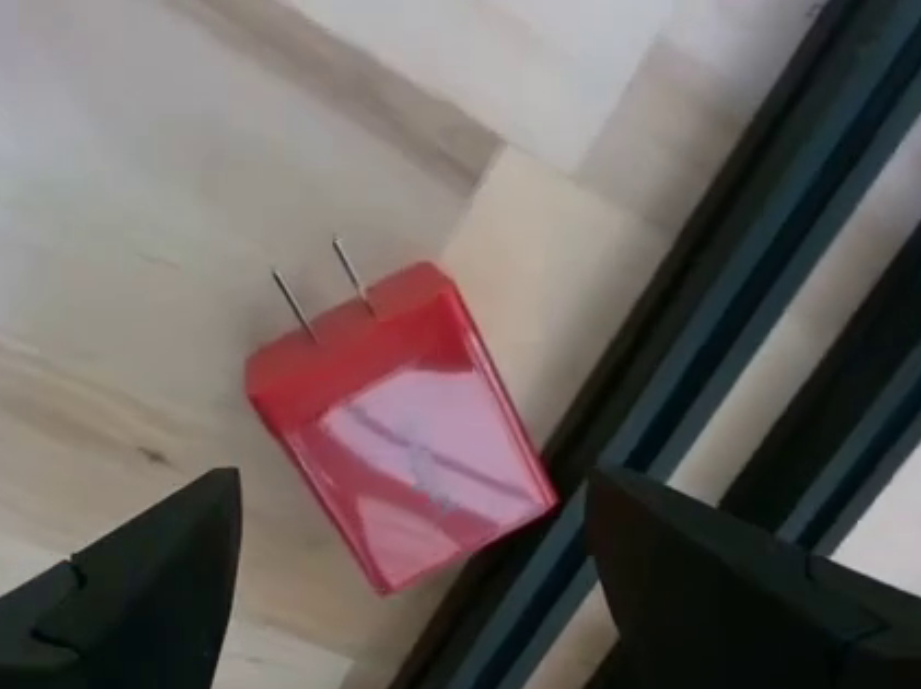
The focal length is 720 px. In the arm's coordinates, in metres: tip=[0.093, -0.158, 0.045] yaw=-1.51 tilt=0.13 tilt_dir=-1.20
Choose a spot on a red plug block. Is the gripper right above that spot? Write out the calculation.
Red plug block: pixel (375, 390)
Where the gripper would land: (394, 422)
Error right in the image: about -0.004 m
Error up in the image: about 0.007 m
Image right, in the arm's axes = (cos(yaw), sin(yaw)) = (cos(-1.51), sin(-1.51)) = (0.061, -0.998)
Image up, in the arm's axes = (-sin(yaw), cos(yaw)) = (0.998, 0.061)
Move = error right * image right + error up * image up = -0.004 * (0.061, -0.998) + 0.007 * (0.998, 0.061) = (0.007, 0.004) m
New position = tip + move = (0.093, -0.158) + (0.007, 0.004) = (0.100, -0.154) m
Length of the move = sqrt(0.007^2 + 0.004^2) = 0.008 m
Lined up (within 0.02 m)? 0.008 < 0.02, so yes
